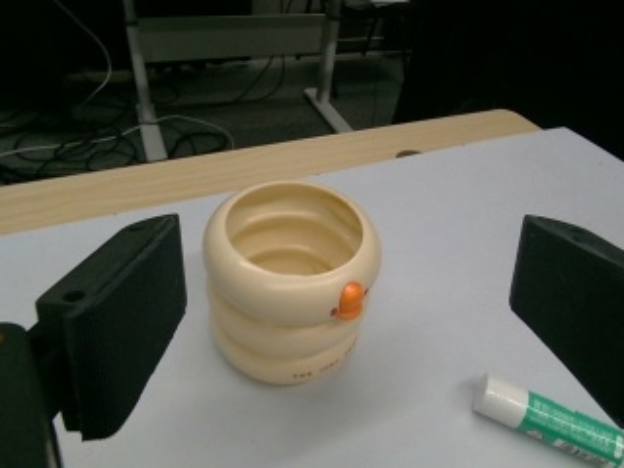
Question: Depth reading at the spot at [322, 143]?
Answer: Approximately 0.524 m

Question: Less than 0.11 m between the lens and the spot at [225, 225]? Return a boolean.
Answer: False

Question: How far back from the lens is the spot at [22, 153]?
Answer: Approximately 1.426 m

